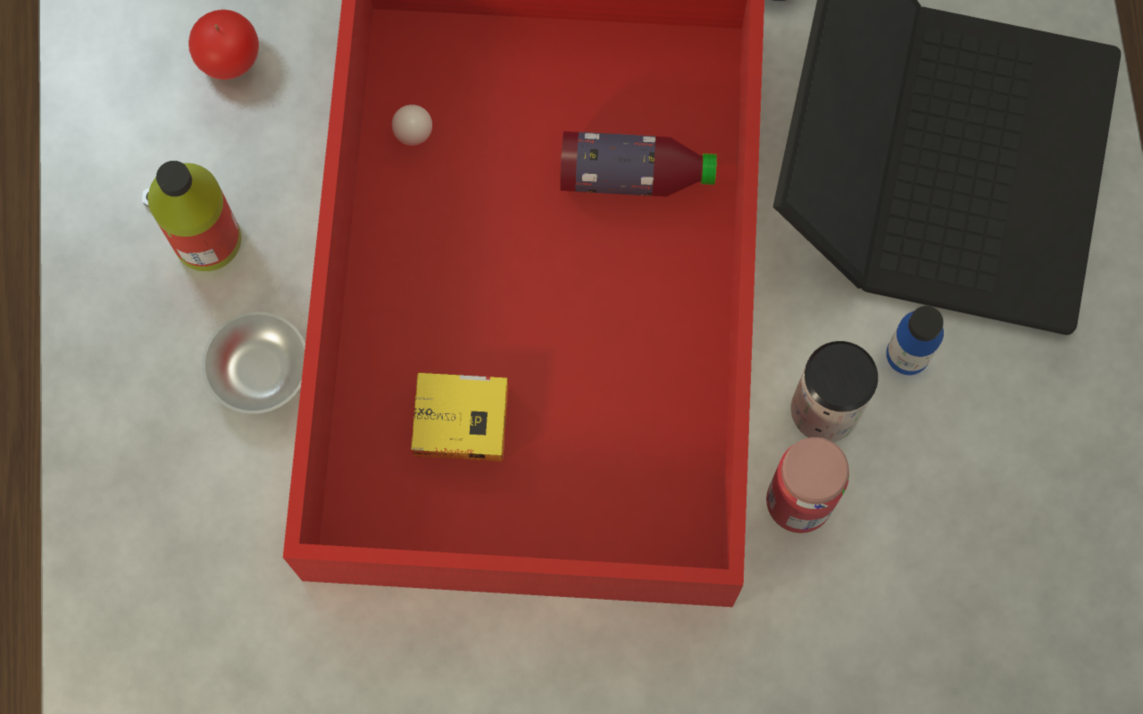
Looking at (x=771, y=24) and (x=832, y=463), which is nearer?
(x=832, y=463)

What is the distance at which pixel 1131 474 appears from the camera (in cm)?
178.7

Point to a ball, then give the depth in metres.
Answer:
[412, 125], 1.847 metres

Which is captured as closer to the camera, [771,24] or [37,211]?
[771,24]

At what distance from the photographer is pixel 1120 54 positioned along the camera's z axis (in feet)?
6.226

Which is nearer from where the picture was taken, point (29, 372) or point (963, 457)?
point (963, 457)

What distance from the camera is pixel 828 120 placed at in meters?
1.751

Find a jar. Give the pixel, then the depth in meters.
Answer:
(807, 485), 1.647 meters

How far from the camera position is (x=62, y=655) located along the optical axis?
5.717ft

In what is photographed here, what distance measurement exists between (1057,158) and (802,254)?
10.66 inches

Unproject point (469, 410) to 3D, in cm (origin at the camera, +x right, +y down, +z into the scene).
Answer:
(-9.6, 5.0, 177.3)

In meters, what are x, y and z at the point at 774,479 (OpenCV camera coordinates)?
(0.182, 0.110, 1.699)

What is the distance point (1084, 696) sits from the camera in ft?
5.669

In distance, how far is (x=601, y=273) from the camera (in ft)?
6.046

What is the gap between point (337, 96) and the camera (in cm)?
177.0

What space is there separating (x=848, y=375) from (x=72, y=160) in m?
0.795

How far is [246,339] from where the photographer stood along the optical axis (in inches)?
71.70

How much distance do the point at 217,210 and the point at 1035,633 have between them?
84.8cm

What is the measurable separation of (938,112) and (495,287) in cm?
47.2
